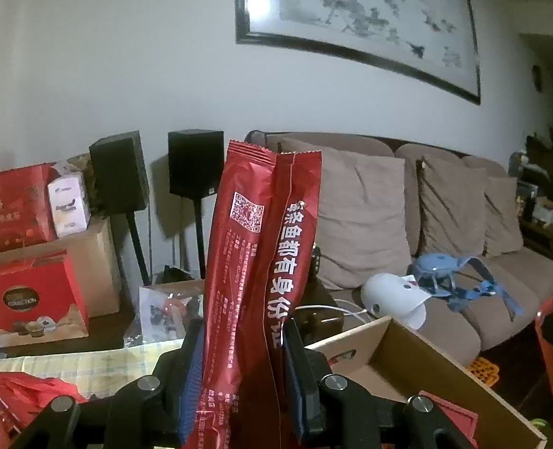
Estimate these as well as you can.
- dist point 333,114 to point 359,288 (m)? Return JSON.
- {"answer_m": 0.744}
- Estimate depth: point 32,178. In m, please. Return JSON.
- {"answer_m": 0.532}
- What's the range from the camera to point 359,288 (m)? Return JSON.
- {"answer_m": 0.944}
